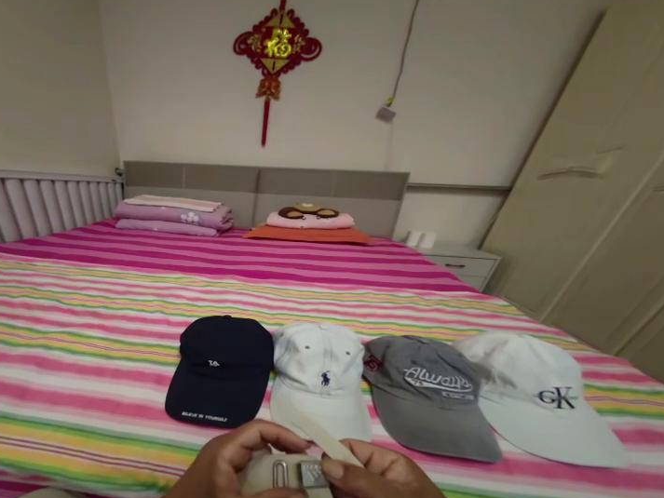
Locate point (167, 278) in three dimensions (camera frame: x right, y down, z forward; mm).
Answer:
(-520, 117, 840)

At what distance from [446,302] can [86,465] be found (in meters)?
0.99

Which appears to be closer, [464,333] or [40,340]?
[40,340]

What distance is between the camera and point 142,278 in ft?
2.65

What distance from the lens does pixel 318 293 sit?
92.5cm

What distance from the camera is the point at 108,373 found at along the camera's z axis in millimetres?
388

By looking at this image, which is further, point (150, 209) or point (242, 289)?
point (150, 209)

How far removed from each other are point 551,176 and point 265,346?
7.490ft

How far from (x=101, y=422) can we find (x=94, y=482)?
0.09 metres

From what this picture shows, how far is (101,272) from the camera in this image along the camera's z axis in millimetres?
802

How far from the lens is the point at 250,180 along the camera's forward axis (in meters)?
2.09

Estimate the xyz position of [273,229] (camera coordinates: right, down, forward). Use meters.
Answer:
(-0.350, -0.162, 1.808)

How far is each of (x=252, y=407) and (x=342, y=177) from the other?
6.570ft

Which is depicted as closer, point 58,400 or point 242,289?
point 58,400

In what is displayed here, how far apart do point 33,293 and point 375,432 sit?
901 millimetres

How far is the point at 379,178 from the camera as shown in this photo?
226.5 cm

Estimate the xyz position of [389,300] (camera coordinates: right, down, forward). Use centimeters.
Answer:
(16.4, 20.9, 94.8)

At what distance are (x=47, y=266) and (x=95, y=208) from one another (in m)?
1.19

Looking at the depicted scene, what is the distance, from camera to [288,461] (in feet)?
0.64

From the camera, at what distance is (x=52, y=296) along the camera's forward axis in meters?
0.60

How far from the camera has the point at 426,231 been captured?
251.7 centimetres

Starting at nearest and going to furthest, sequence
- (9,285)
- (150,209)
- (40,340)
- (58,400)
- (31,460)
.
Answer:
(31,460) → (58,400) → (40,340) → (9,285) → (150,209)

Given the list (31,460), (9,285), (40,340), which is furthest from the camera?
(9,285)
